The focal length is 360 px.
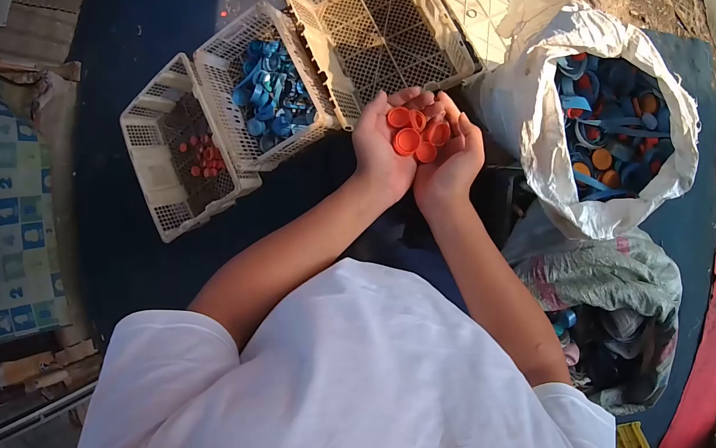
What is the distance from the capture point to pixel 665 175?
41.1 centimetres

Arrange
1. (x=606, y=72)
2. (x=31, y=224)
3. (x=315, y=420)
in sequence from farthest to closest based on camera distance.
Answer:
(x=31, y=224) → (x=606, y=72) → (x=315, y=420)

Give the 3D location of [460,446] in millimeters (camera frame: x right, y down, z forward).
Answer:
(67, 146, 192)

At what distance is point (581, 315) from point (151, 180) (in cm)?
127.3

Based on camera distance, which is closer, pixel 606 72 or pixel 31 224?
pixel 606 72

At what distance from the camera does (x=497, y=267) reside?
15.16 inches

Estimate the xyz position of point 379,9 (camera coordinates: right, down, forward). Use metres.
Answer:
(0.066, -0.631, 0.912)

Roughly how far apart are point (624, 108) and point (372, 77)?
67.9 cm

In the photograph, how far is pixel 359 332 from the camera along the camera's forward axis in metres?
0.276

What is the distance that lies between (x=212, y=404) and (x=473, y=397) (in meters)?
0.187

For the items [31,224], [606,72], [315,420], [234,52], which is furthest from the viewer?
[31,224]

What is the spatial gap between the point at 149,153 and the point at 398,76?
2.772ft

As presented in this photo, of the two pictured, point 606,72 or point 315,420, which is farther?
point 606,72

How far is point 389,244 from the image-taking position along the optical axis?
54.7cm

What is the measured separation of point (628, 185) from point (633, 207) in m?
0.064

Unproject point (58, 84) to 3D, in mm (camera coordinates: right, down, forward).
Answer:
(-2070, -930, 1647)

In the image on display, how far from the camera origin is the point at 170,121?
1.093 meters

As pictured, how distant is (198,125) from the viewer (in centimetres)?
106.1

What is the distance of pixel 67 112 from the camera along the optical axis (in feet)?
6.046

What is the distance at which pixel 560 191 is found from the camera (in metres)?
0.495

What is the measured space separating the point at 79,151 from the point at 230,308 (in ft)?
8.223

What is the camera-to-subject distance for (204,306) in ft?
1.153

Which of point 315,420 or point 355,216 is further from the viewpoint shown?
point 355,216
